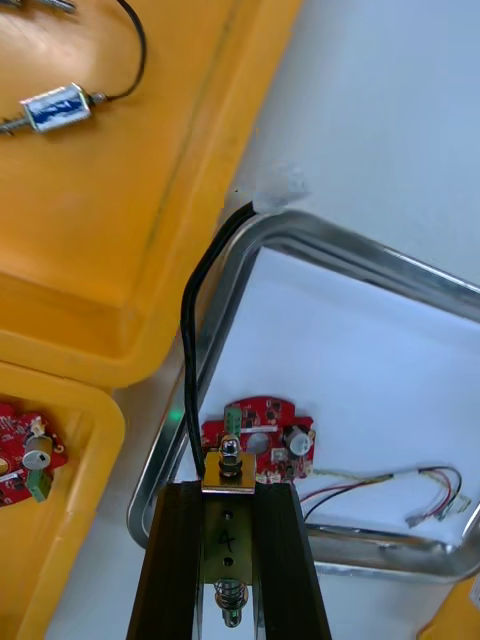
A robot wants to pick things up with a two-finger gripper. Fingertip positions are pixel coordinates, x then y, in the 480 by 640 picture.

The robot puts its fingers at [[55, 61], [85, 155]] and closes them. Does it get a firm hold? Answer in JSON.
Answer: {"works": true}

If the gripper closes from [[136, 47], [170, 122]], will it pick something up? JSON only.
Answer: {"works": false, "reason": "misses"}

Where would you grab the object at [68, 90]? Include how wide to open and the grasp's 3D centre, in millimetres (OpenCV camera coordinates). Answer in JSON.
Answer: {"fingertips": [[44, 73], [77, 149]], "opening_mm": 38, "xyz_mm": [-89, -104, 205]}

